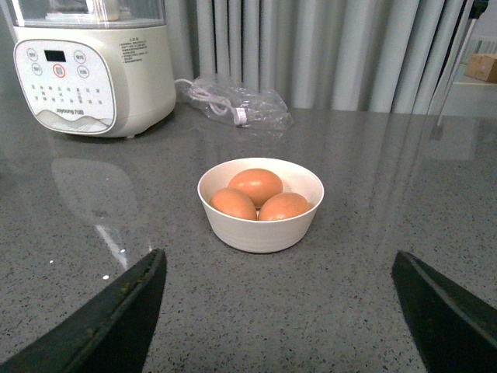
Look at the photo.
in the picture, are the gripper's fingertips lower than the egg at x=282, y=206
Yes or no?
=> Yes
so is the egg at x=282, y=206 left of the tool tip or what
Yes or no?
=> No
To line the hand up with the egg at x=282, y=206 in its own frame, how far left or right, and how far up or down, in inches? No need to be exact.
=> Right 1 in / down 3 in
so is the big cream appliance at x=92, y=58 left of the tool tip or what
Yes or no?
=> Yes
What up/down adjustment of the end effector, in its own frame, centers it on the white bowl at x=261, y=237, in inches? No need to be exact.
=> Down 4 in
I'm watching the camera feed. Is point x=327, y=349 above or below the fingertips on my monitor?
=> Below
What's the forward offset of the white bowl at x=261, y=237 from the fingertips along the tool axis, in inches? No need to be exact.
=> 5 in
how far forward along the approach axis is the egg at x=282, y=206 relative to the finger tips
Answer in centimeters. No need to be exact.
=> 15 cm
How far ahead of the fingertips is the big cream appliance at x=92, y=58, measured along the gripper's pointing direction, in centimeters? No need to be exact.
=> 37 cm
